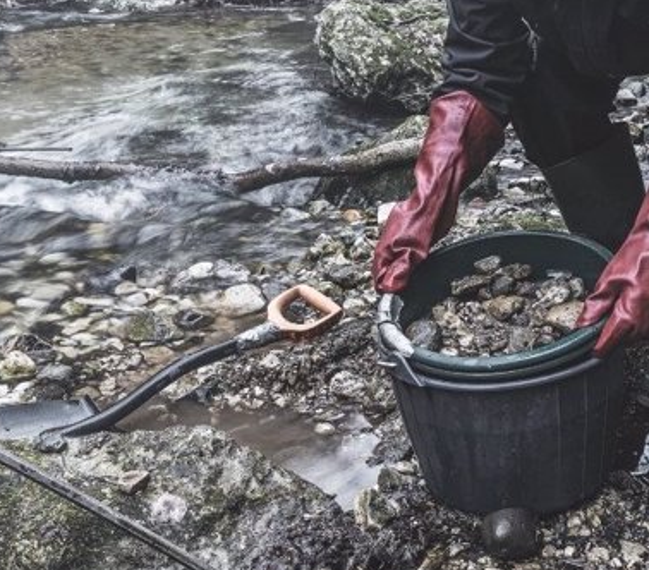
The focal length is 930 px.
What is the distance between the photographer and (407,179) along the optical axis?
4.54 meters

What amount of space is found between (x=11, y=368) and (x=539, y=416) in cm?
210

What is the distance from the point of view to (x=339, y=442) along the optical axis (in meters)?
2.80

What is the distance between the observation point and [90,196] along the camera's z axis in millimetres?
5094

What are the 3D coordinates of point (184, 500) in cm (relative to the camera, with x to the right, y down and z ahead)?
(-35, 53, 239)

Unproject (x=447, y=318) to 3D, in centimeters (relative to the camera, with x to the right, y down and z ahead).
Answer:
(32, 9, 242)

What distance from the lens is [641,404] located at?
2.66 metres

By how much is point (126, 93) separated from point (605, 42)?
516 centimetres

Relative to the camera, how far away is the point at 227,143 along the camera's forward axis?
19.4ft

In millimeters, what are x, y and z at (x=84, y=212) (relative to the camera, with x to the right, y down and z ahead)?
(-1262, -391, 4984)

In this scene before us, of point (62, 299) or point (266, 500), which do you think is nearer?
point (266, 500)

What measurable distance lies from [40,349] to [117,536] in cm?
145

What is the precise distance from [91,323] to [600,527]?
2244 millimetres

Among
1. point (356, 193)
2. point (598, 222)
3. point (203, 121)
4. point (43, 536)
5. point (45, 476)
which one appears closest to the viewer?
point (45, 476)

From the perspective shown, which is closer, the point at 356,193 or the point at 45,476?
the point at 45,476

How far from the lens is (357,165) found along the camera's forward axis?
4.59 meters

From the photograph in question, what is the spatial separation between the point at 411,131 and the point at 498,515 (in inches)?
109

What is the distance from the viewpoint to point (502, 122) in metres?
2.56

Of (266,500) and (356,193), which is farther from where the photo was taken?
(356,193)

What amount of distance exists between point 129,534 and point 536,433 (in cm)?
93

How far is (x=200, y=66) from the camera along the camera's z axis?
7.36 metres

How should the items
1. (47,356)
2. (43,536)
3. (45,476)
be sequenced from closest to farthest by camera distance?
(45,476) < (43,536) < (47,356)

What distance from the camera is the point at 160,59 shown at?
301 inches
